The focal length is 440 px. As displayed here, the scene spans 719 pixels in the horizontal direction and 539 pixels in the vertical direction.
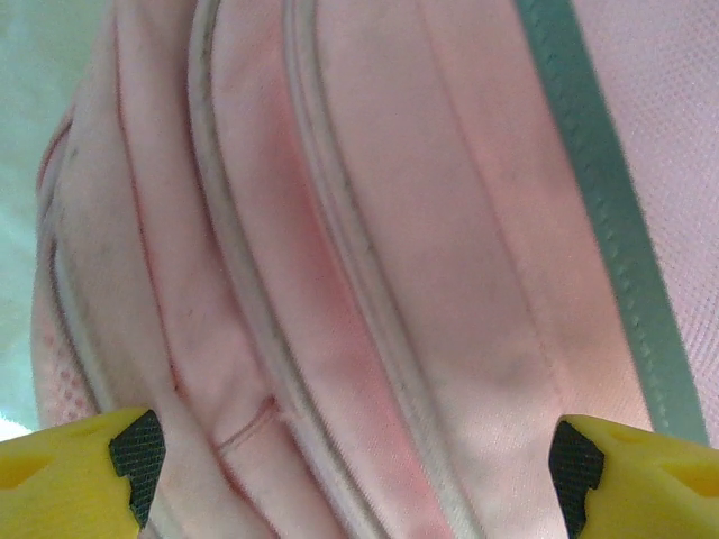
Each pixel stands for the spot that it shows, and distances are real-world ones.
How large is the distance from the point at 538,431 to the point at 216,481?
0.268ft

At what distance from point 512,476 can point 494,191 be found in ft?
0.24

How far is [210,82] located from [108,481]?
0.294 ft

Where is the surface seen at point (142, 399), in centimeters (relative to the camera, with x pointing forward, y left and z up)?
(10.4, 5.0, -3.0)

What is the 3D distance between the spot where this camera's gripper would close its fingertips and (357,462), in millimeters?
23

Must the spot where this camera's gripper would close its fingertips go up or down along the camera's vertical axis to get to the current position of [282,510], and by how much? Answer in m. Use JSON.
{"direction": "down", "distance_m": 0.026}

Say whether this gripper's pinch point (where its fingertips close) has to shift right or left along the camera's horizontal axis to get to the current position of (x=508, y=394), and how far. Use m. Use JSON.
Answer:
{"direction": "right", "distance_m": 0.038}

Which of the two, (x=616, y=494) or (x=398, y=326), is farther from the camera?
(x=398, y=326)

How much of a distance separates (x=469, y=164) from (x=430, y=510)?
90 mm

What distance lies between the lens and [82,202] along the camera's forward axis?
102 millimetres

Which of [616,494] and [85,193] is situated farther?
[85,193]

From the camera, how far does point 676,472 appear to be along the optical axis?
7.0 centimetres

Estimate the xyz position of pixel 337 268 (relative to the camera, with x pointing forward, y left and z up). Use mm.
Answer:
(108, 4, 1)

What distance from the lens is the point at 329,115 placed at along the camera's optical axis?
0.10m

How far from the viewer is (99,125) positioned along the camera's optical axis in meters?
0.10

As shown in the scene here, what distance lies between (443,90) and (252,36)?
0.158 ft

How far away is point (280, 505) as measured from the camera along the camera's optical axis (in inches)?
4.40

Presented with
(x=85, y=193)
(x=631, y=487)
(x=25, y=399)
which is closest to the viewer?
(x=631, y=487)

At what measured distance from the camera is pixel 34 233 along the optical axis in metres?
0.15

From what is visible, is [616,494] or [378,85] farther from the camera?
[378,85]

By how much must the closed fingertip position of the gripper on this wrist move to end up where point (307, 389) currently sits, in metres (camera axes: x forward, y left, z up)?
(0.015, 0.012, 0.006)

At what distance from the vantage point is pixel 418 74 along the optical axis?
10.5 centimetres

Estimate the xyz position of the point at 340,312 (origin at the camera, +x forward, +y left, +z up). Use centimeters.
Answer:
(11.0, 0.3, -1.0)

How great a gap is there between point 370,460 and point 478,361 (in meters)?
0.04

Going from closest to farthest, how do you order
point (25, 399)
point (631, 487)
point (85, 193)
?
point (631, 487) < point (85, 193) < point (25, 399)

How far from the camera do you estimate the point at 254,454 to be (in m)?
0.11

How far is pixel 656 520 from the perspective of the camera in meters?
0.06
